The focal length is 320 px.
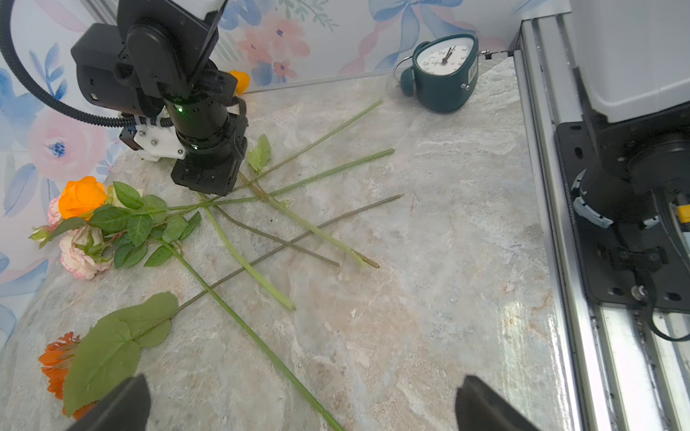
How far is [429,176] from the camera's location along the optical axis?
41.6 cm

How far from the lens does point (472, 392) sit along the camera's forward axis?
94 millimetres

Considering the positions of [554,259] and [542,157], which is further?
[542,157]

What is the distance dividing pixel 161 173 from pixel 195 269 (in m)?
0.225

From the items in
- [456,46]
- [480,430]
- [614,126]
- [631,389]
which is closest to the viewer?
[480,430]

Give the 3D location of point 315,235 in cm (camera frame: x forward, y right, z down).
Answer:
(40.7, -4.0, 2.4)

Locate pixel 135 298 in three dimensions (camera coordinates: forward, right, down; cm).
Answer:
(41.7, -29.4, 10.9)

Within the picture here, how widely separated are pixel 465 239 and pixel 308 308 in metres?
0.184

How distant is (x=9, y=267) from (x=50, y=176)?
0.496ft

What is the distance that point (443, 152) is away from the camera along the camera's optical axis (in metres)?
0.431

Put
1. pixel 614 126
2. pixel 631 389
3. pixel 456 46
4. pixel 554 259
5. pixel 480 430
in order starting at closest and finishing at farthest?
1. pixel 480 430
2. pixel 614 126
3. pixel 631 389
4. pixel 554 259
5. pixel 456 46

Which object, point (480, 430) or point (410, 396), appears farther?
point (410, 396)

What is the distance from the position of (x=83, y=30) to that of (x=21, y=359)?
53.1cm

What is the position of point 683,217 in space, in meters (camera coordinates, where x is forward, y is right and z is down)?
(0.335, 0.300, 0.001)

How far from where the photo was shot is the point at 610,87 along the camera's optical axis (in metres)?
0.221

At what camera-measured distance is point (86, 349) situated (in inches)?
12.89

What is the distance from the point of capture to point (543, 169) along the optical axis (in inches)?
15.41

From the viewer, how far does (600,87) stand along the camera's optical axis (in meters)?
0.224

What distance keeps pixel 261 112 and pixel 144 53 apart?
0.356 meters

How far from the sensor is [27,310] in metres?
0.450

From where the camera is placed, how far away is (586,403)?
0.930 ft

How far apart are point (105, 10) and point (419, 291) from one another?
712mm

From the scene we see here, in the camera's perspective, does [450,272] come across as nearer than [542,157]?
Yes
